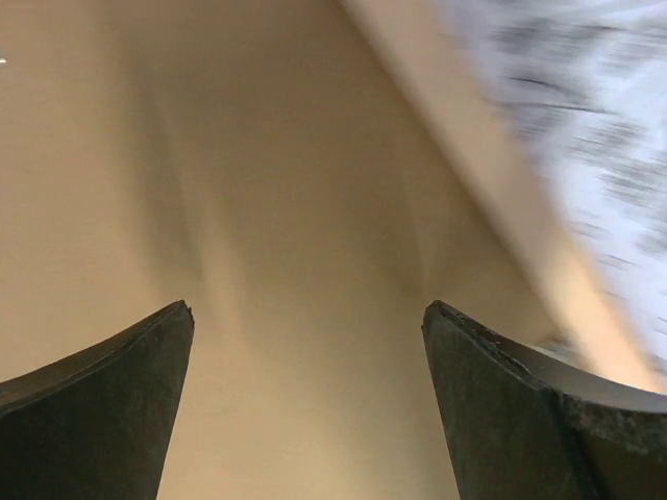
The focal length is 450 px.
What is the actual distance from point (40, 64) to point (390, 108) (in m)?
0.12

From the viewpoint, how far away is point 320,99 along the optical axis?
0.463ft

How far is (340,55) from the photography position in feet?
0.45

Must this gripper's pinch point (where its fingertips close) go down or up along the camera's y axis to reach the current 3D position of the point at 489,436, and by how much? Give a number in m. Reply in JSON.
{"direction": "down", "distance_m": 0.019}

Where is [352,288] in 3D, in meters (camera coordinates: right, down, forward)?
(0.007, 0.014, 0.162)

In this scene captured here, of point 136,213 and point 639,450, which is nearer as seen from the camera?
point 639,450

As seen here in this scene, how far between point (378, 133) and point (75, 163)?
0.341 feet

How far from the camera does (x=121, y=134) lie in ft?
0.48

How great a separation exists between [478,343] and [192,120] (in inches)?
4.27

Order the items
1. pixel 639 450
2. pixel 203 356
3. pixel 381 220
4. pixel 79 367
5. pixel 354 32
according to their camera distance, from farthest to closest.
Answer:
pixel 203 356 → pixel 381 220 → pixel 354 32 → pixel 79 367 → pixel 639 450

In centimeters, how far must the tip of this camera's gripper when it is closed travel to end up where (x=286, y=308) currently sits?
2.1

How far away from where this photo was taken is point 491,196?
15.1 centimetres

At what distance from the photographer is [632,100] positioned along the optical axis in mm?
137

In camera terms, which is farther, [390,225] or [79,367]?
[390,225]

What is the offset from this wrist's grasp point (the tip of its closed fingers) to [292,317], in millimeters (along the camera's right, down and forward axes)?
(-6, 5, 20)

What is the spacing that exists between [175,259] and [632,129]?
155 millimetres

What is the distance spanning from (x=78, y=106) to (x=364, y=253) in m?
0.11

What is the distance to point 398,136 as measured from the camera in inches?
5.71

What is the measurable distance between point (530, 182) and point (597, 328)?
62mm

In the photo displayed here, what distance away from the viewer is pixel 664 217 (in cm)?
15.0

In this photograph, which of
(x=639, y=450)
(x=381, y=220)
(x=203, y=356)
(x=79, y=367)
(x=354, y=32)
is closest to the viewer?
(x=639, y=450)

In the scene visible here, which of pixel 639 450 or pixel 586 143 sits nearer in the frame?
pixel 639 450

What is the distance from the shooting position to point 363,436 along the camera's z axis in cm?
18.9

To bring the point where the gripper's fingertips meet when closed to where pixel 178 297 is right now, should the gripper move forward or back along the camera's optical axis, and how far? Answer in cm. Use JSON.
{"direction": "forward", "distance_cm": 2.2}

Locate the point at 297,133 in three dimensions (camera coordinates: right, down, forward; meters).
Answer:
(-0.012, -0.037, 0.145)

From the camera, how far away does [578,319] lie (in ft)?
0.55

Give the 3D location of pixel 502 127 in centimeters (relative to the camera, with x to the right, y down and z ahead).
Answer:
(5.2, -3.8, 14.2)
